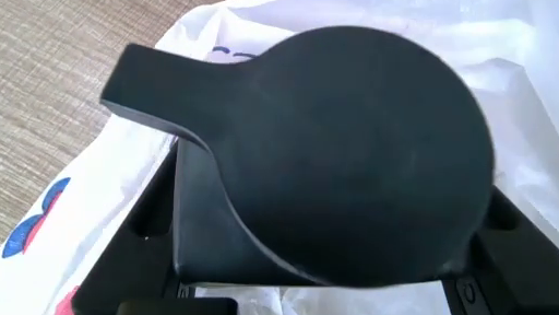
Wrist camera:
Along the viewing direction, how far away is the point at [26, 163]?
Answer:
~15.0 centimetres
Please report the distance between the lens and the point at [393, 301].
Answer:
~17.0 centimetres
